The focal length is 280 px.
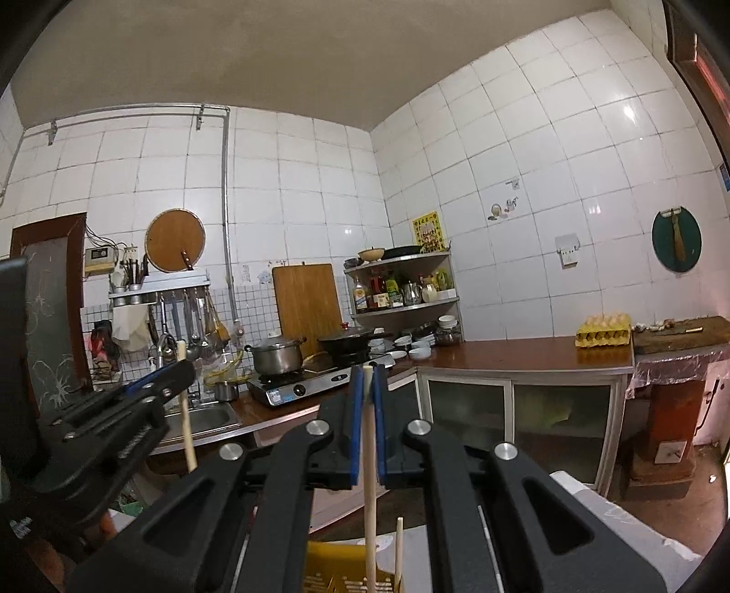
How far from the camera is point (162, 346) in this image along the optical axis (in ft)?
3.231

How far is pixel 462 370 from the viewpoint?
1.264 metres

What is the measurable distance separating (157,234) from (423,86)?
7.150ft

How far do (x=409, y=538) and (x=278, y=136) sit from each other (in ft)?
7.503

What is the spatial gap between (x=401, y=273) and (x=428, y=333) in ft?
1.573

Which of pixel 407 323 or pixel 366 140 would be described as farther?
pixel 366 140

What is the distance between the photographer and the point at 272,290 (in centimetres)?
165.5

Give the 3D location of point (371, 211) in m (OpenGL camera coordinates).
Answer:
(0.046, 0.724, -2.244)

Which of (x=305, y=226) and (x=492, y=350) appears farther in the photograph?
(x=305, y=226)

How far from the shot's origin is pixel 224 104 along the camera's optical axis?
1492 mm

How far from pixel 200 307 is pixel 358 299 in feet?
3.493

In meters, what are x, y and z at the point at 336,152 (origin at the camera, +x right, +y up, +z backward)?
(-0.241, 1.227, -2.105)

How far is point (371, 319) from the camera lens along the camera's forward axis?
79.16 inches

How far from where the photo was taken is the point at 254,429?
931mm

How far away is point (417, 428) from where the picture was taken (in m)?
0.074

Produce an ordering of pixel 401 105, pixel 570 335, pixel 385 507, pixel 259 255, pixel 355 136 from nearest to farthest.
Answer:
pixel 385 507, pixel 570 335, pixel 259 255, pixel 401 105, pixel 355 136

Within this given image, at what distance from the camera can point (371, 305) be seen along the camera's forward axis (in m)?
1.940

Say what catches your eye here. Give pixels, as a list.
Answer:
- yellow slotted basket [338,573]
